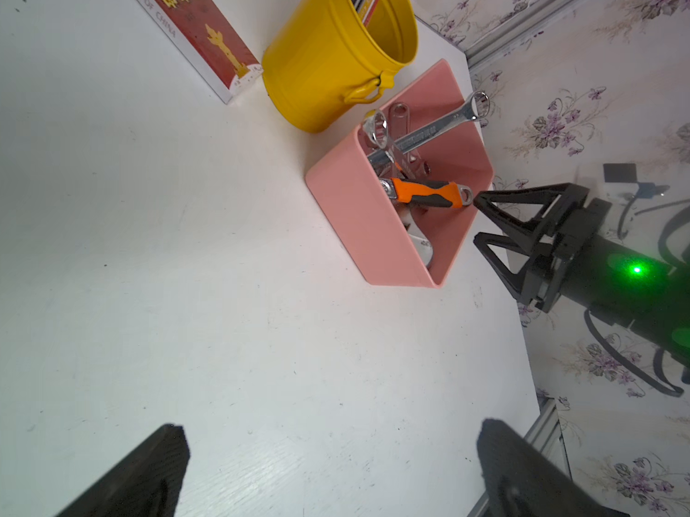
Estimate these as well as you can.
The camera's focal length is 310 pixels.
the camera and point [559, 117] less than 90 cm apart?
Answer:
Yes
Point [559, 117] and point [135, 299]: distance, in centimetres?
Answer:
About 80.4 cm apart.
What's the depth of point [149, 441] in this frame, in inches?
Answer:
It's roughly 3.2 in from the lens.
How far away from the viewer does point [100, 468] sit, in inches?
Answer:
I'd say 6.9 in.
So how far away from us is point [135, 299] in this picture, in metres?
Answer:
I'd say 0.200 m.
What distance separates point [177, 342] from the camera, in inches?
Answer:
It's 8.3 in away.
